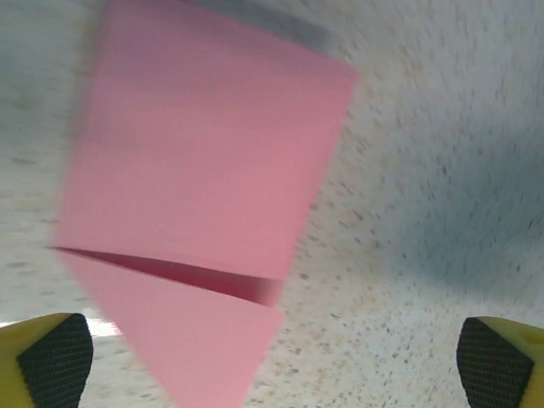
> Quick one: depth of the paper plane at pixel 199,185, in mm? Return JSON.
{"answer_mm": 167}
> Is the camera closer to the surface at 466,299 than to the surface at 54,257? Return JSON.
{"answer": false}
> How far does the surface at 398,290 lie from the point of view of this shot, in mm? Return JSON.
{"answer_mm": 236}
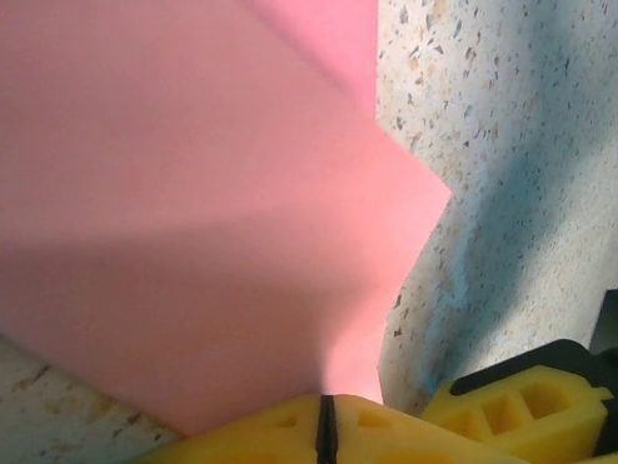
> Quick one: depth of the pink paper at pixel 155,153, in mm? Return JSON.
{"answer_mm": 54}
> Is the camera closer to the surface at 304,304 than to the surface at 579,85? Return JSON.
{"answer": true}
> How far does the surface at 297,14 lie from the point of view of this shot, in mm? Return JSON.
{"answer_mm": 64}
